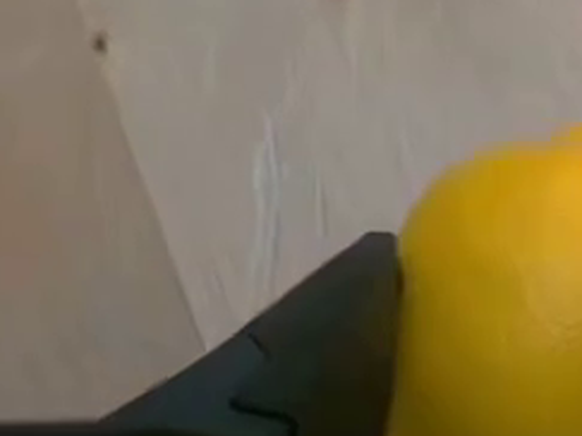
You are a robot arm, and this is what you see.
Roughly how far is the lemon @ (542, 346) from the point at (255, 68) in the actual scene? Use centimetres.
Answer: 8.6 cm
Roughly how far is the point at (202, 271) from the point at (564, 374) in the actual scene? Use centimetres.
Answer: 7.5 cm
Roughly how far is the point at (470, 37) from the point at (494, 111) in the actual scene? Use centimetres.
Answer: 1.6 cm
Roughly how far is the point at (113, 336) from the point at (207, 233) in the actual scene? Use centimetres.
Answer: 2.4 cm
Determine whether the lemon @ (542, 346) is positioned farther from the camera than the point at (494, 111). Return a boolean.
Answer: False
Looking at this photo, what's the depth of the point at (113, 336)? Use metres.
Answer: 0.151 m
